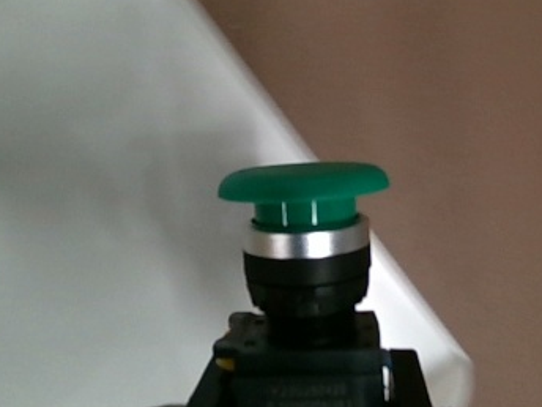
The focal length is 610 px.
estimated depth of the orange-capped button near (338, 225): No orange-capped button visible
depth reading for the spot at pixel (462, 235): 27.4 cm
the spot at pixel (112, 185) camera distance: 24.2 cm
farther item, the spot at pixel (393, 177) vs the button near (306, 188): The spot at pixel (393, 177)
